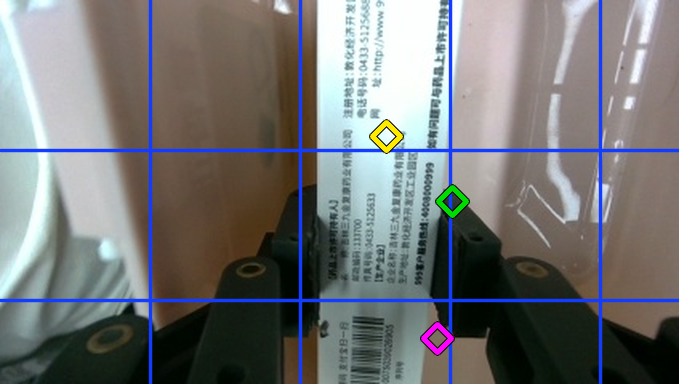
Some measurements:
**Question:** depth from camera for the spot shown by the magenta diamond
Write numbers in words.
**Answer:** twenty centimetres

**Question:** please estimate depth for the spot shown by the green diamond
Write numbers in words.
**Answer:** nine centimetres

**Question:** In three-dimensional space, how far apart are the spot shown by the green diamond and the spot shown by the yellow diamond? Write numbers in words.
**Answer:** three centimetres

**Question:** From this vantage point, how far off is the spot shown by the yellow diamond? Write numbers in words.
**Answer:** eight centimetres

